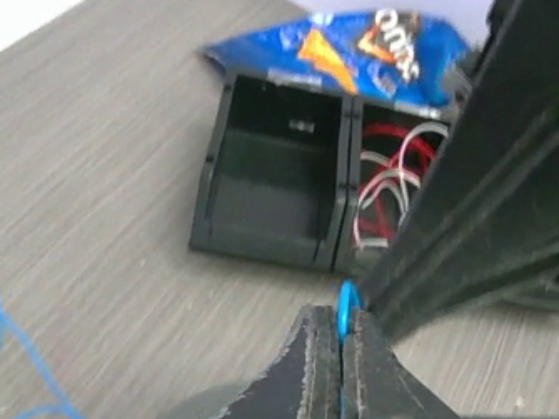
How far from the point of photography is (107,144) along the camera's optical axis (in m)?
0.65

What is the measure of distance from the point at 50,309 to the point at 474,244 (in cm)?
44.6

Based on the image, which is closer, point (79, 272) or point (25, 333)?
point (25, 333)

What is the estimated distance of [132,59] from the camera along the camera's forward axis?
729 millimetres

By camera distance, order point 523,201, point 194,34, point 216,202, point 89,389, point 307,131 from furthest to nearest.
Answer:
point 194,34 > point 307,131 > point 216,202 > point 89,389 > point 523,201

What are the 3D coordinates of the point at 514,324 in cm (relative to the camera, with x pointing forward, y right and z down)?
(59.0, 22.1, 10.8)

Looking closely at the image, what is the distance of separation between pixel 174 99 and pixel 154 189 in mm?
124

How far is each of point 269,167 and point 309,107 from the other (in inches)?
2.80

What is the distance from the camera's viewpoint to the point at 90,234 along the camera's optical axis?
58.0cm

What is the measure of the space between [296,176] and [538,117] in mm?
522

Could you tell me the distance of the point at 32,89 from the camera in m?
0.68

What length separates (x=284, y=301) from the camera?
22.36 inches

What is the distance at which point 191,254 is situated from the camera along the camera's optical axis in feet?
1.91

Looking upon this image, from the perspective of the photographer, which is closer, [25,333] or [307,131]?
[25,333]

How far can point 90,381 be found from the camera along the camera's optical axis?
1.635 feet

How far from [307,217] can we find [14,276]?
256 mm

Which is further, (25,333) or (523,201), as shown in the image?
(25,333)

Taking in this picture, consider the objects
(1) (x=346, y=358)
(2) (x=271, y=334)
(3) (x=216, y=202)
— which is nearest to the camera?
(1) (x=346, y=358)

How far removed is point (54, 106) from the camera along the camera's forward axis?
0.67m

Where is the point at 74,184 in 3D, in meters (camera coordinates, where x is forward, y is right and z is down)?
(0.611, -0.181, -0.021)

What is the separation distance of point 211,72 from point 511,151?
62.2 centimetres

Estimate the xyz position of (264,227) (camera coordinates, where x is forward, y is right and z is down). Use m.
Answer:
(0.609, -0.012, 0.017)

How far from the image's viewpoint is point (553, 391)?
551 mm
